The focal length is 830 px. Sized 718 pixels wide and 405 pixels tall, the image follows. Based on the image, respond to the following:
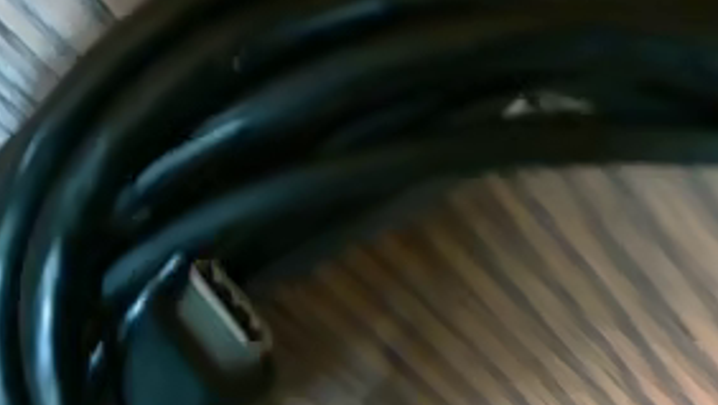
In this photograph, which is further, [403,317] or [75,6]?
[403,317]

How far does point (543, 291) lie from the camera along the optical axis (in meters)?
0.089

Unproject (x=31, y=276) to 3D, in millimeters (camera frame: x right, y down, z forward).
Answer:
(-31, 7, 77)

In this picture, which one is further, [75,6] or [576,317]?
[576,317]

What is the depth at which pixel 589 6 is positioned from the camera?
0.066 meters

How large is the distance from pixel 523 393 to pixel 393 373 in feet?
0.051

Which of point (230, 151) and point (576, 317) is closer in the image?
point (230, 151)

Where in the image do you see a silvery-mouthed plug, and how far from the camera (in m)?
[222, 319], 0.078 m

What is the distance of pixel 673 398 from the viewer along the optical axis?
0.099 m

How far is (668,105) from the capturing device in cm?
7.2

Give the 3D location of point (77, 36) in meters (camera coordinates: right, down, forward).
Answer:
(-0.025, -0.015, 0.072)

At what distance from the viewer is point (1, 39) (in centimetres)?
7.2

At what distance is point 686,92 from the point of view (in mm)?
71

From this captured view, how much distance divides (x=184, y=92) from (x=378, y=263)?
29 mm

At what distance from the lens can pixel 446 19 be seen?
0.067 meters

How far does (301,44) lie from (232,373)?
0.108ft

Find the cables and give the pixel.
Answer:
(500, 115)

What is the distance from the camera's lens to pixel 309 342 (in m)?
0.093

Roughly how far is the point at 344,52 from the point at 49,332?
1.54 inches
